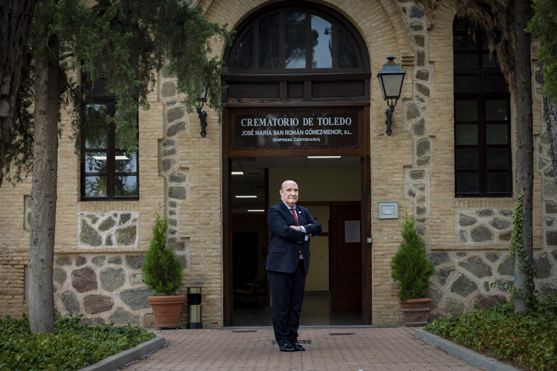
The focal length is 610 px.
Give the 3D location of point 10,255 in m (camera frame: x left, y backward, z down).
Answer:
(4.62, -10.45, 1.21)

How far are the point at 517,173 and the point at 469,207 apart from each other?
92.3 inches

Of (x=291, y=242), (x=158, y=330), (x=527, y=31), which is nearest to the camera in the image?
(x=527, y=31)

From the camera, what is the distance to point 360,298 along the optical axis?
44.4 feet

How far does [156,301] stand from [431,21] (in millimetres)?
6479

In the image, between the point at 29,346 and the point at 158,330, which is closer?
the point at 29,346

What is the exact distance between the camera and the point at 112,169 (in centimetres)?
1085

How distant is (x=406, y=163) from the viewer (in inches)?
413

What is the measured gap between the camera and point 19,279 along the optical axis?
10430 mm

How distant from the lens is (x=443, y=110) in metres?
10.6

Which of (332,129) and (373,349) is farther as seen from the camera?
(332,129)

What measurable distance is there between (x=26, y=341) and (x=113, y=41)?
336 centimetres

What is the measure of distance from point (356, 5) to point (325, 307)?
7.78 m

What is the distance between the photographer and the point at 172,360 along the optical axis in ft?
22.4

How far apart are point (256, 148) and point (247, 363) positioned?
16.5ft

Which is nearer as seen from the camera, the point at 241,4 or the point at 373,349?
the point at 373,349

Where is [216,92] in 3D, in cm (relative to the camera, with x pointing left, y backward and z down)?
(81, -787, -120)

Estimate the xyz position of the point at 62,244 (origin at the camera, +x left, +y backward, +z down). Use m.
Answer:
(3.73, -10.45, 1.01)

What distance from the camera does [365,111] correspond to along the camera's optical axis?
1080cm

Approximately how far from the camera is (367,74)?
1080cm

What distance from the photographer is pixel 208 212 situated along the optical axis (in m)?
10.5

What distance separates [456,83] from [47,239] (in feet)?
24.6

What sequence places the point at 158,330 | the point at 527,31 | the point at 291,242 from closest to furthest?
the point at 527,31, the point at 291,242, the point at 158,330
